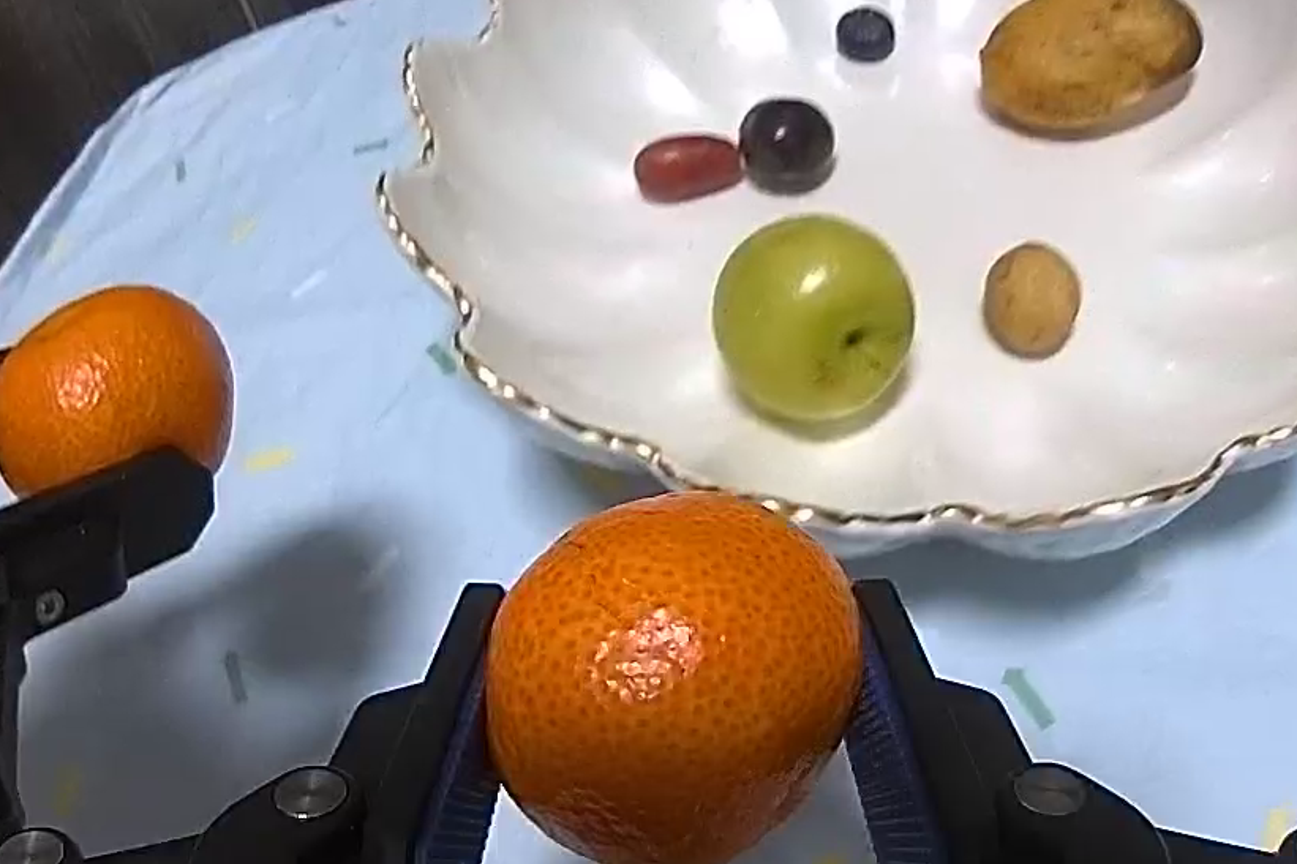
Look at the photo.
If one arm comes in from the left edge of the photo and another from the right, which arm is nearer to the white scalloped bowl @ (1244, 237), right or left?
=> right
Poking the white scalloped bowl @ (1244, 237) so it moves away from the image's vertical centre line: left or right side?
=> left
Numbering them 1 and 2 from the left in this photo, which gets number 1, the green apple or the small round brown fruit @ (1033, 294)?
=> the green apple
If this photo were rotated 90 degrees clockwise, would the green apple be below or above the small round brown fruit @ (1033, 294)?
=> above
Is it a mistake to think the small round brown fruit @ (1033, 294) is larger in real life than the green apple?
=> yes
If claim one is that the green apple is narrower than the small round brown fruit @ (1033, 294) and claim two is that the green apple is wider than the small round brown fruit @ (1033, 294), which is mistaken, claim one or claim two?
=> claim one
